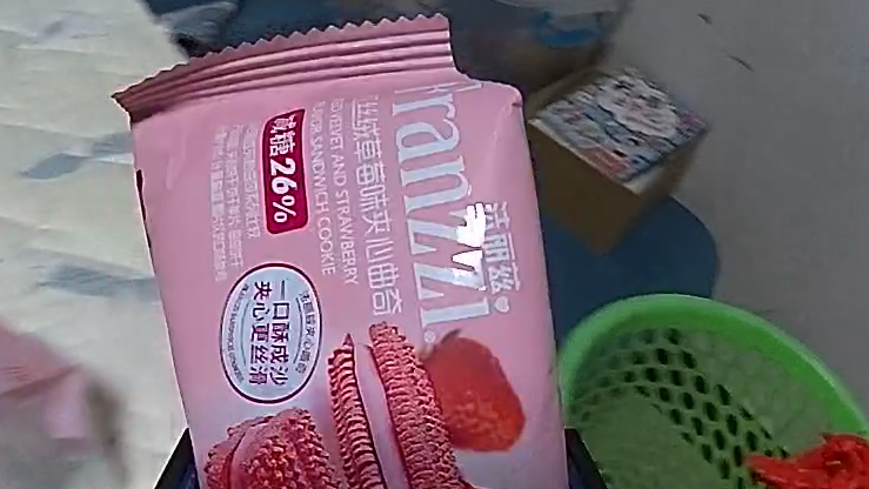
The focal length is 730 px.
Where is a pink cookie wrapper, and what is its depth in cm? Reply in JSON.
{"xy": [341, 219], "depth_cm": 10.3}
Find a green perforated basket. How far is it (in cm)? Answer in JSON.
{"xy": [674, 388], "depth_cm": 51.8}
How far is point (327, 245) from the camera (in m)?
0.102
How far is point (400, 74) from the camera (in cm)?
11.2
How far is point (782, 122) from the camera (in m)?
0.906
